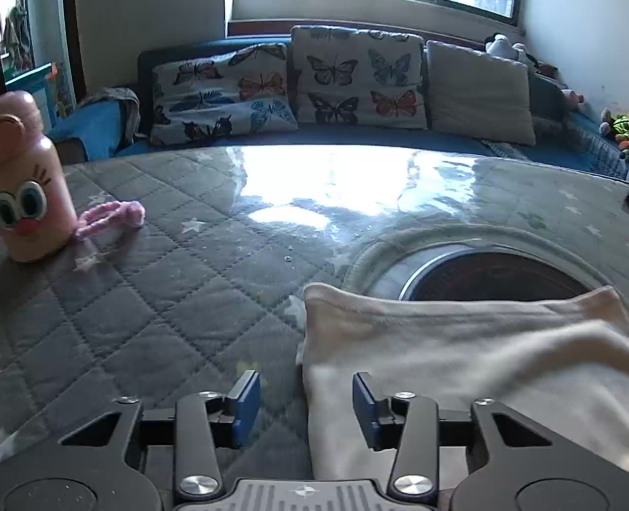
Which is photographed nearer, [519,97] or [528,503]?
[528,503]

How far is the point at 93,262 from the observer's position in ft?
0.899

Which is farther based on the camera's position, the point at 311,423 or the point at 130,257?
the point at 130,257

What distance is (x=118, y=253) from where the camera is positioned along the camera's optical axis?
285 mm

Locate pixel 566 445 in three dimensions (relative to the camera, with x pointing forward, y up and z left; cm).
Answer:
(6.0, -4.1, -5.7)

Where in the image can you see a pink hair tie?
(111, 218)

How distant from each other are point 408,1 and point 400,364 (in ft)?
8.676

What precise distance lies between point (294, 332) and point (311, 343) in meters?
0.023

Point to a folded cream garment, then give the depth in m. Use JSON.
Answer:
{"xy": [477, 354], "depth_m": 0.219}

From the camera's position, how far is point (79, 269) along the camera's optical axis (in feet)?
0.878

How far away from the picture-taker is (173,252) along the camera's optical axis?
0.289 m

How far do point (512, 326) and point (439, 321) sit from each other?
0.196ft

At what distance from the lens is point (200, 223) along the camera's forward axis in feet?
1.059

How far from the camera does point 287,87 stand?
1543 mm

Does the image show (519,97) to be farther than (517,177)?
Yes

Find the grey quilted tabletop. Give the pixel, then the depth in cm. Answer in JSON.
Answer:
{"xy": [166, 299], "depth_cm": 24.6}

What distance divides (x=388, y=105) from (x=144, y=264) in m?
1.543

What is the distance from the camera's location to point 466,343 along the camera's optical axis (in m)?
0.226

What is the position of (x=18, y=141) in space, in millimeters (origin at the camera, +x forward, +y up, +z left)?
(215, 99, 236)

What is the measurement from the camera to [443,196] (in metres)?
0.385
